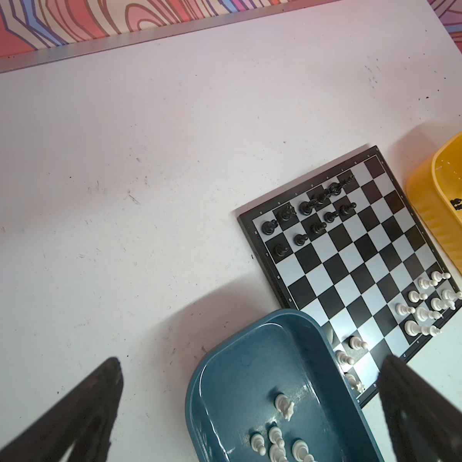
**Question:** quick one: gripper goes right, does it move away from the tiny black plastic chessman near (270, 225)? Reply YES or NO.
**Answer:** NO

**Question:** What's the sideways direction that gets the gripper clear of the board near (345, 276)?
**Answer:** Left

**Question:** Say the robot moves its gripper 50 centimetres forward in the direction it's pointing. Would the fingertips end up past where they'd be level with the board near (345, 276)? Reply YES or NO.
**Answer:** YES

